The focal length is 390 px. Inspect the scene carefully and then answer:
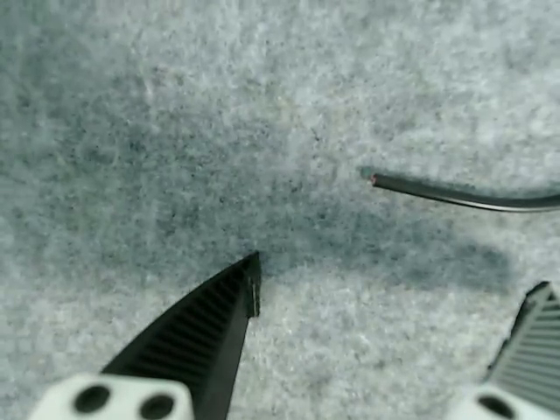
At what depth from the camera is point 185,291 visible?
0.120m

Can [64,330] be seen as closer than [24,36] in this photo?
No

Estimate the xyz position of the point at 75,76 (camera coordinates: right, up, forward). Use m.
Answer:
(-0.054, 0.036, 0.105)

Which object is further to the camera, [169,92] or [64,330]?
[64,330]

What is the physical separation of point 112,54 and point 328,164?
64 mm

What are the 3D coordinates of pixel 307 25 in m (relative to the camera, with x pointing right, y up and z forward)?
(0.007, 0.046, 0.099)

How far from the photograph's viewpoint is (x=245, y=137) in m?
0.107

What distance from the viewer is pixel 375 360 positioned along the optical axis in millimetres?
123

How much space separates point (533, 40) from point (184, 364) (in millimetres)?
113

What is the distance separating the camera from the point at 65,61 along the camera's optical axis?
105mm

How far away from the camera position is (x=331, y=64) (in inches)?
3.99

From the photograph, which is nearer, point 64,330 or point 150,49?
point 150,49

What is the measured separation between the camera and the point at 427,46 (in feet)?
0.326

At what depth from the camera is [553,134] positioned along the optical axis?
0.103 metres

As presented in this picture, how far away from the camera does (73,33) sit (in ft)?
0.337

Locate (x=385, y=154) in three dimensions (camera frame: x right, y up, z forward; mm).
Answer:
(29, 15, 107)

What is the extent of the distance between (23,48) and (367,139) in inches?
3.72

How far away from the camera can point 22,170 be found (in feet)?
0.371

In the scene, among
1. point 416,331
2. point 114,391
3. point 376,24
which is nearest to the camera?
point 114,391

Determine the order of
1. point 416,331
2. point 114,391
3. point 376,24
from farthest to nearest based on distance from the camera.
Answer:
1. point 416,331
2. point 376,24
3. point 114,391

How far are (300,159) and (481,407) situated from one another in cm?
6.9

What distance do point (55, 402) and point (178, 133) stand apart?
6.8cm

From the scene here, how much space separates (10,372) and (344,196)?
0.124m
